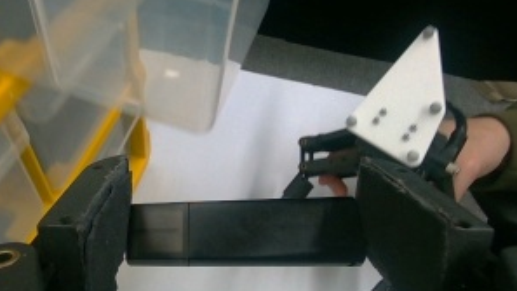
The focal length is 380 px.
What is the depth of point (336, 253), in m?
0.086
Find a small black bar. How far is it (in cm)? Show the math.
Position in the image: (246, 230)
Endpoints: (129, 231), (361, 231)
Size in the image = 361 - 129 = 232 px
Real size ≈ 5.4 cm
Distance = focal length * real size / size in the image = 380 * 5.4 / 232 = 8.8 cm
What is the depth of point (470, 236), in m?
0.059
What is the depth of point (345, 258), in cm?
8.6
